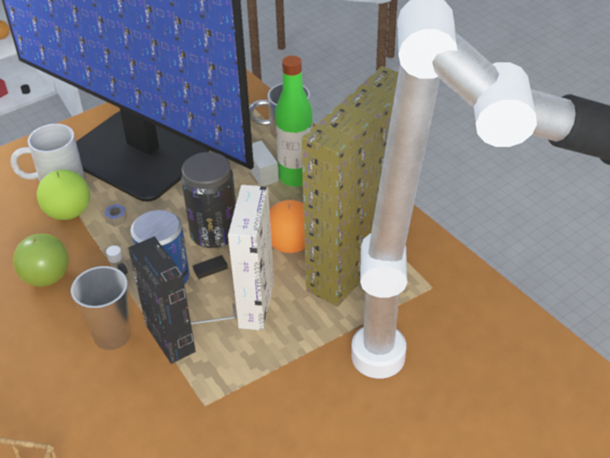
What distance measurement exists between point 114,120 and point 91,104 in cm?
133.8

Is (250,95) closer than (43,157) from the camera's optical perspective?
No

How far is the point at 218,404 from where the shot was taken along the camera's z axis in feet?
3.974

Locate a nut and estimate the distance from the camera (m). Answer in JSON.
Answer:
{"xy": [116, 218], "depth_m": 1.450}

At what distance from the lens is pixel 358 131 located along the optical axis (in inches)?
45.31

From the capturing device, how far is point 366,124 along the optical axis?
1.161m

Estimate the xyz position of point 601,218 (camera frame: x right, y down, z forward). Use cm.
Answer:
(82.1, -2.9, 249.3)

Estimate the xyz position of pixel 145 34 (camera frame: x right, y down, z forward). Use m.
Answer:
(-0.241, -0.293, 1.358)

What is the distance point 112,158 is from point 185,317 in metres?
0.463

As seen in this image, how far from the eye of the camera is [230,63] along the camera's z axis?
1.278 m

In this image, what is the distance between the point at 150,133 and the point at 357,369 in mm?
580

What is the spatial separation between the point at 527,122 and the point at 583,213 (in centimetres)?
175.1

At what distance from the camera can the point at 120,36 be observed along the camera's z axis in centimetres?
139.8

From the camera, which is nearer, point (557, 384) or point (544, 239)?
point (557, 384)

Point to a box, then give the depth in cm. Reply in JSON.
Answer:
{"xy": [344, 185], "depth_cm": 117.2}

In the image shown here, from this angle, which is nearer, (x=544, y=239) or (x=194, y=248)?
(x=194, y=248)

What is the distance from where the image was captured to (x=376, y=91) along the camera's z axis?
1212 mm

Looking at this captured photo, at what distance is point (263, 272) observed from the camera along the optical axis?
4.106 feet

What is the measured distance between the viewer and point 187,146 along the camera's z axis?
5.204 ft
